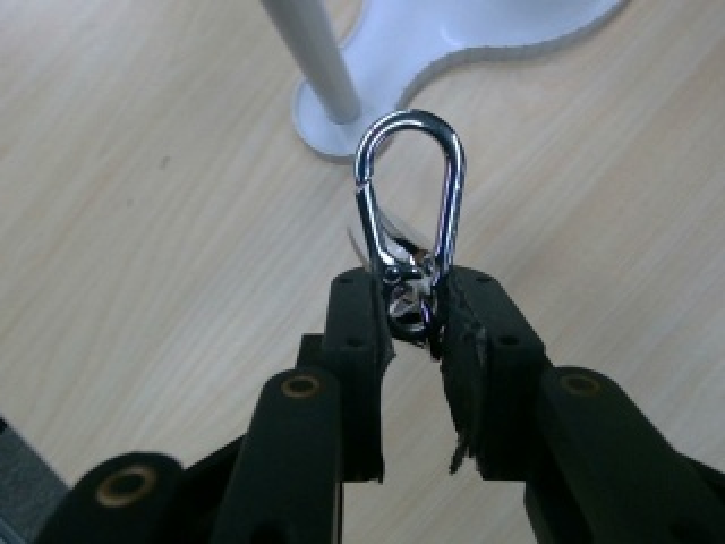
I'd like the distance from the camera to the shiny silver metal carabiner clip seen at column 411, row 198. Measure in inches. approximately 11.0in
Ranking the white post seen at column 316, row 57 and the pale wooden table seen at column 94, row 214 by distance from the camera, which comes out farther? the pale wooden table
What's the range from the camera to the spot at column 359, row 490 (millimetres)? approximately 275mm
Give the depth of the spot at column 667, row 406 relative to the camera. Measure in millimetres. approximately 256mm
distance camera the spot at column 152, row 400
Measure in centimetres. approximately 29.4cm
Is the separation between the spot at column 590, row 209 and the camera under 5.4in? no
